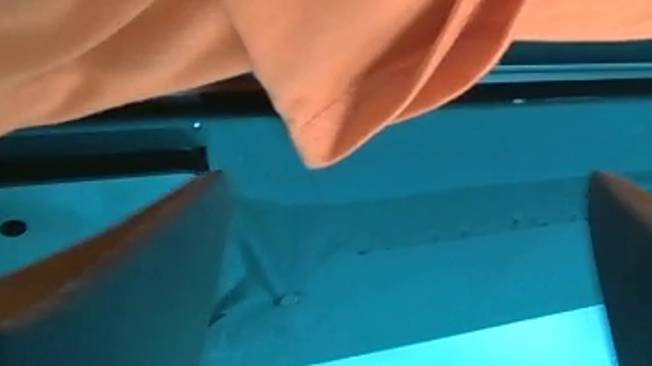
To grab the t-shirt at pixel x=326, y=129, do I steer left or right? left
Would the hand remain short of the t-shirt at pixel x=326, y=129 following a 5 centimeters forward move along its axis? Nope
